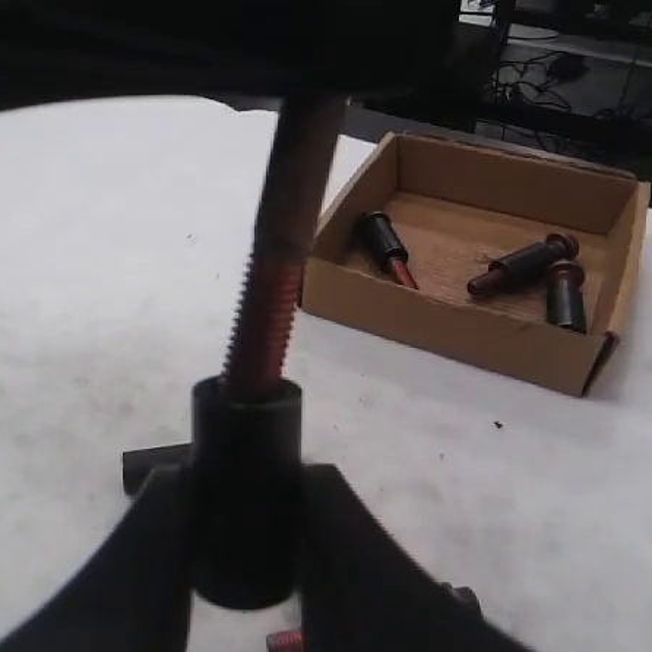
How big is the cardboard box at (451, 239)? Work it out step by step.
True span: about 15.6 cm
Edges: (332, 203), (632, 294)
Span in pixels = sqrt((632 - 332)^2 + (294 - 203)^2) = 313 px
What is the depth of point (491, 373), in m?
0.36
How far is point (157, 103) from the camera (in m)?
0.61
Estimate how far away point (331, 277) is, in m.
0.37
